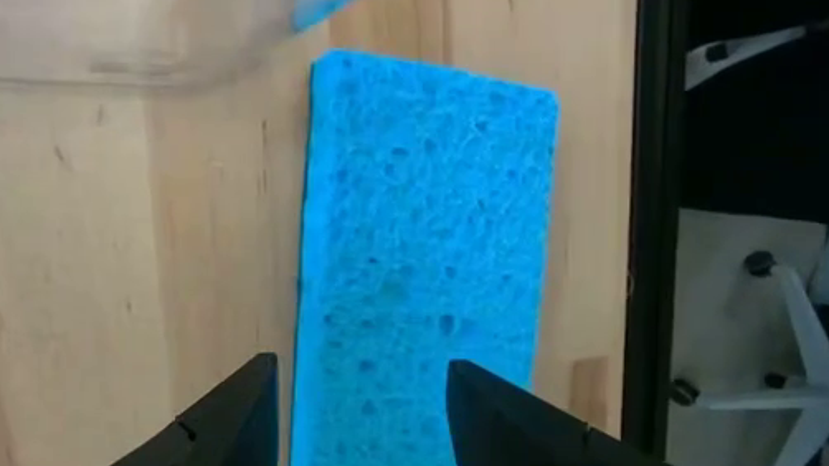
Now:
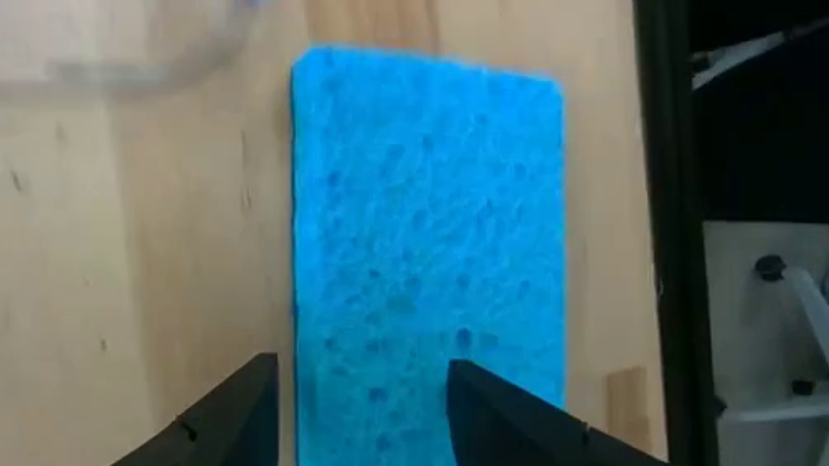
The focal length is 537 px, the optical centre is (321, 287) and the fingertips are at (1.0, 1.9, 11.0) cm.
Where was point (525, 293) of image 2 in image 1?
[505, 285]
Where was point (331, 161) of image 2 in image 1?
[342, 158]
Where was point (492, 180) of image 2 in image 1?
[486, 183]
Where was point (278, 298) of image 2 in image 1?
[285, 274]
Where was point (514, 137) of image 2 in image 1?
[510, 144]
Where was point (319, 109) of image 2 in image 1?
[335, 110]
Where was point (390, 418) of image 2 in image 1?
[377, 387]
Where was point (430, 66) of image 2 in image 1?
[439, 75]
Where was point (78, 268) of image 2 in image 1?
[110, 237]
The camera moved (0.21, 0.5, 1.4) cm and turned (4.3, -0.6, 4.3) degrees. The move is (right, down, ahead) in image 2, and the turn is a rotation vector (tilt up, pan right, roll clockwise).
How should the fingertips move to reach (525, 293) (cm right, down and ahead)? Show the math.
Match in image 1: (505, 285)
Lens distortion: small
Without the rotation = (505, 285) rotated by (-4.3, 0.6, -4.3) degrees = (512, 311)
Disparity in y = 311 - 293 = 18 px
Pixels from centre = 311 - 287 = 24 px
Depth = (focal length * move down - pixels from centre * move ahead) / disparity = (537 * 0.5 - 24 * 1.4) / 18 = (268.5 - 33.6) / 18 = 234.9 / 18 = 13.1 cm
Right of the camera = (x - centre x) * depth / focal length = (525 - 321) * 13.1 / 537 = 5.0 cm
Down from the camera = (y - centre y) * depth / focal length = (293 - 287) * 13.1 / 537 = 0.1 cm
From the fingertips = (right, down, depth) - fingertips = (5.0, 0.1, 13.1) - (1.0, 1.9, 11.0) = (4.0, -1.8, 2.1) cm
Between the fingers? no
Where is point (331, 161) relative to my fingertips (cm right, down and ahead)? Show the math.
Match in image 1: (342, 158)
Lens distortion: small
Without the rotation = (342, 158) rotated by (-4.3, 0.6, -4.3) degrees = (339, 198)
Disparity in y = 198 - 161 = 37 px
Pixels from centre = 198 - 287 = -89 px
Depth = (focal length * move down - pixels from centre * move ahead) / disparity = (537 * 0.5 - (-89) * 1.4) / 37 = (268.5 - (-124.6)) / 37 = 393.1 / 37 = 10.6 cm
Right of the camera = (x - centre x) * depth / focal length = (331 - 321) * 10.6 / 537 = 0.2 cm
Down from the camera = (y - centre y) * depth / focal length = (161 - 287) * 10.6 / 537 = -2.5 cm
From the fingertips = (right, down, depth) - fingertips = (0.2, -2.5, 10.6) - (1.0, 1.9, 11.0) = (-0.8, -4.4, -0.4) cm
Between the fingers? no
